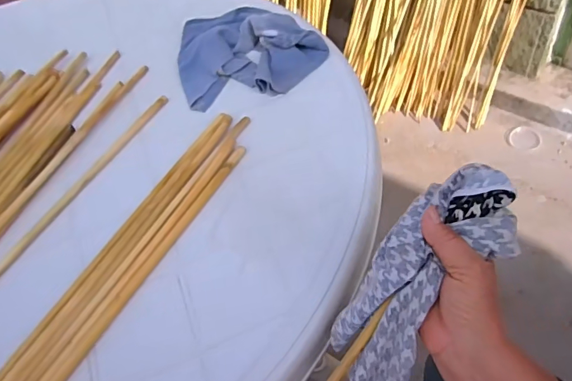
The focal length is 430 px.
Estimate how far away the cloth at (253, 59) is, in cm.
65.0
